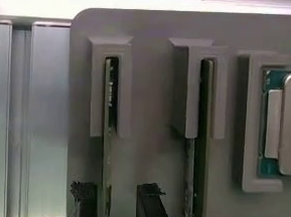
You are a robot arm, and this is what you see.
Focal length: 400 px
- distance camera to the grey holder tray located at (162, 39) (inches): 6.7
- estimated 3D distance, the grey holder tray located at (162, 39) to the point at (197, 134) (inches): 1.7
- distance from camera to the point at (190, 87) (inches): 6.0
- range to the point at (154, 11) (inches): 6.6
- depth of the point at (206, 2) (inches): 7.1
